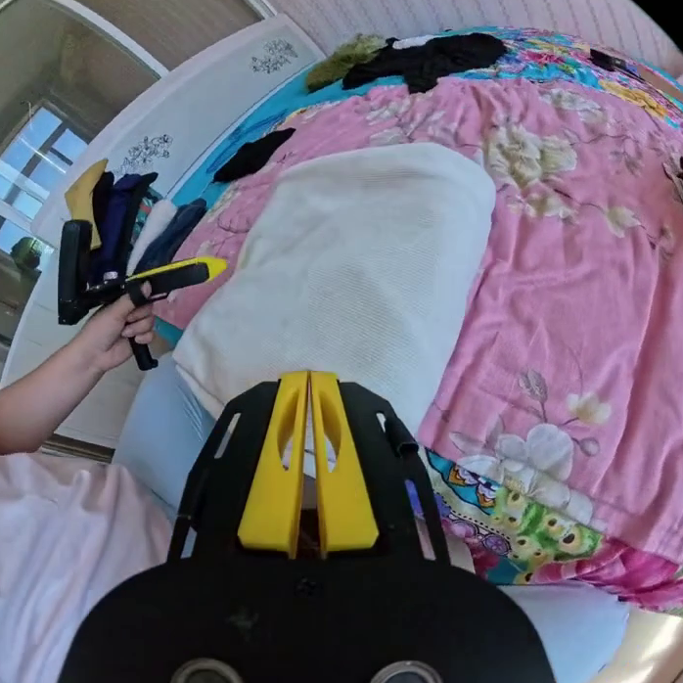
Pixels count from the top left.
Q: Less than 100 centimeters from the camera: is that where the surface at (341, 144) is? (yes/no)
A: Yes
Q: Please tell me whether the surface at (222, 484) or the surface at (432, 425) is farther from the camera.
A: The surface at (432, 425)
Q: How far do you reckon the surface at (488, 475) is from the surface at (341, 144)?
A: 72.5 centimeters
